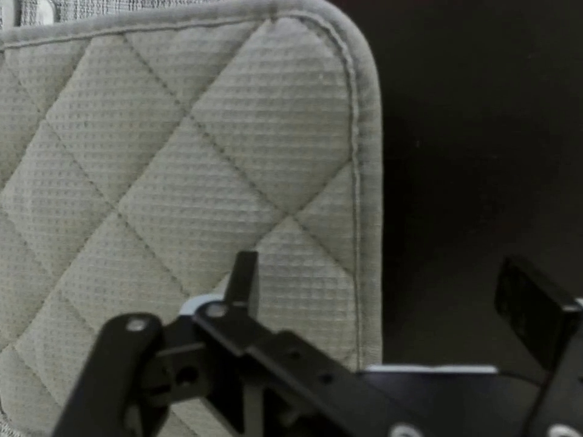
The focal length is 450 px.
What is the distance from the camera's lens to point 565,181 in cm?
23.2

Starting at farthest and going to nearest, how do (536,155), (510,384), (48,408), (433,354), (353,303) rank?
(433,354) → (536,155) → (48,408) → (353,303) → (510,384)

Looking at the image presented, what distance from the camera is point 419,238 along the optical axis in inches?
10.22

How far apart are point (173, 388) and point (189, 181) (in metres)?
0.086

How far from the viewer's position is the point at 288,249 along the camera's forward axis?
0.170 meters

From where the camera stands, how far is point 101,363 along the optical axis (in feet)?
0.307

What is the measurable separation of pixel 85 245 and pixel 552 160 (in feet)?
0.764

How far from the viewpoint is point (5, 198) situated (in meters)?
0.204

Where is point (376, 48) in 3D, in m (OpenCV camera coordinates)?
(0.048, -0.096, 0.253)

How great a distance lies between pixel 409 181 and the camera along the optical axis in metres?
0.257

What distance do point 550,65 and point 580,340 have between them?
0.182 m

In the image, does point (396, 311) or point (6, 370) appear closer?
point (6, 370)

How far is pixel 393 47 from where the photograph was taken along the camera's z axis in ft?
0.820

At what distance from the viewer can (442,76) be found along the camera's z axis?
244mm

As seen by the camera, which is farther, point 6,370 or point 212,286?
point 6,370

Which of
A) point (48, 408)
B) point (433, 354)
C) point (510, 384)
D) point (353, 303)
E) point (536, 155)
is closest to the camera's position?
point (510, 384)

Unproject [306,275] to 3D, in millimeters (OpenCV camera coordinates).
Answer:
(6, 22, 170)

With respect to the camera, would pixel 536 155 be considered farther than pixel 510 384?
Yes

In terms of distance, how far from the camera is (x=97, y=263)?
0.629 feet

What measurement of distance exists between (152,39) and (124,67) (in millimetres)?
16

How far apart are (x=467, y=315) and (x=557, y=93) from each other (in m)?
0.128

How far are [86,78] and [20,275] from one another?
3.78 inches

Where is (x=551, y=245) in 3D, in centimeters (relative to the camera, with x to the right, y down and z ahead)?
(13.9, 1.4, 23.8)
